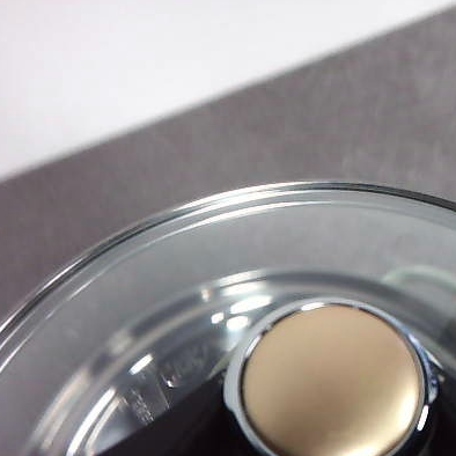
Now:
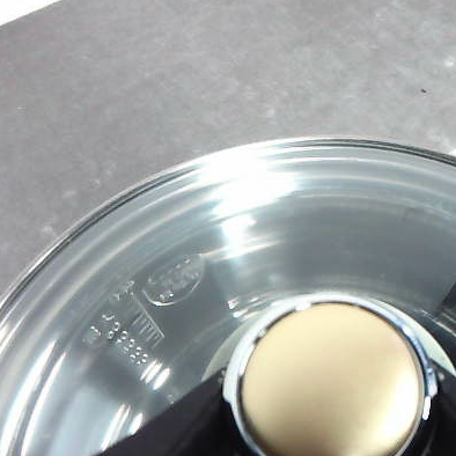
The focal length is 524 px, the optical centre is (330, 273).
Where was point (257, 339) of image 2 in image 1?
moved
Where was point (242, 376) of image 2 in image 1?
moved
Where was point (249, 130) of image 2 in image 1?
[240, 249]
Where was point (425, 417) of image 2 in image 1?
moved
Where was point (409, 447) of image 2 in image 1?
moved
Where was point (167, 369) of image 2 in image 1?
hidden
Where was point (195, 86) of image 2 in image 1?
hidden
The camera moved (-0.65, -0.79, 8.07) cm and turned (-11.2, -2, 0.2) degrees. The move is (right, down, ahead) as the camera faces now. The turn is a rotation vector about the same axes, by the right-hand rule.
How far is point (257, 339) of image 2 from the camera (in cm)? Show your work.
Match in image 1: it moved, so can't triangulate
Estimated depth ≈ 10.6 cm
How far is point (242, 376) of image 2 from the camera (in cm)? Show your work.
Match in image 1: it moved, so can't triangulate
Estimated depth ≈ 10.3 cm
